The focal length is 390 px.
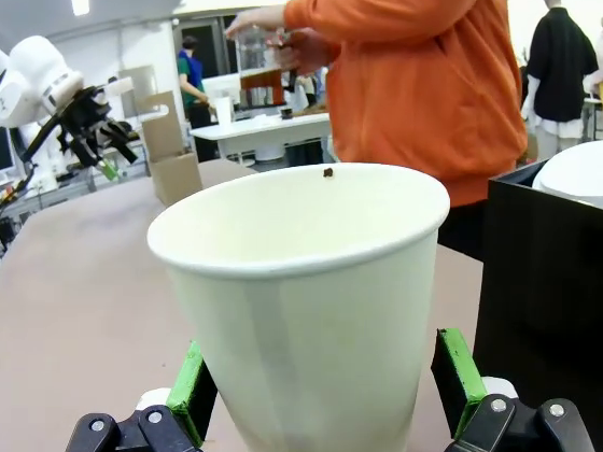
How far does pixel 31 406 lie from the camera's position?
9.90 inches

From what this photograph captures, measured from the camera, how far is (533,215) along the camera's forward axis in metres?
0.167

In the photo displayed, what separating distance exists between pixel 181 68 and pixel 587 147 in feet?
15.340

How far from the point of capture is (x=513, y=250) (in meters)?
0.182

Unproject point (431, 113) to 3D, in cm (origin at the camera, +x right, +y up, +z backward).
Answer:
(19.6, 17.2, -56.0)

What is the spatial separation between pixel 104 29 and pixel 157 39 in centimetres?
92.8

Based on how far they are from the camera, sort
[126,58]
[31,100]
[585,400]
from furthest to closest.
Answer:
[126,58], [31,100], [585,400]

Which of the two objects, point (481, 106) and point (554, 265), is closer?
point (554, 265)

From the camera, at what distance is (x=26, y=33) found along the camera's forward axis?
400.3 centimetres

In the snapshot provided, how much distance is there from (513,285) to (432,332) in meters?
0.120

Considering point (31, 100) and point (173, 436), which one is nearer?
point (173, 436)

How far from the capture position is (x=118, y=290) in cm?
43.8

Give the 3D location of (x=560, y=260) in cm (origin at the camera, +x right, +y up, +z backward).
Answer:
(12.3, -1.5, -15.8)

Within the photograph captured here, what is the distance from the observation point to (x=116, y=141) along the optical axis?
701mm

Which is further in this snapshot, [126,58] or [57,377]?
[126,58]

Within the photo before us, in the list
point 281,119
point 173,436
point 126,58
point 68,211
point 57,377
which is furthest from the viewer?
point 126,58

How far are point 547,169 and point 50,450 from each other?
1.233 feet

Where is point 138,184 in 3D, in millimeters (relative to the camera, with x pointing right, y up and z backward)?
(-444, 116, -1008)

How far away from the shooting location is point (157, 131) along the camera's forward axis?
77.8 cm

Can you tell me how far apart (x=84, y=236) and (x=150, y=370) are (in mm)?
474

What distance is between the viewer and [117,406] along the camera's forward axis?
0.830 ft

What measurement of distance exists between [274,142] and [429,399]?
6.000 feet

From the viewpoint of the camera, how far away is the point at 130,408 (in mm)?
251
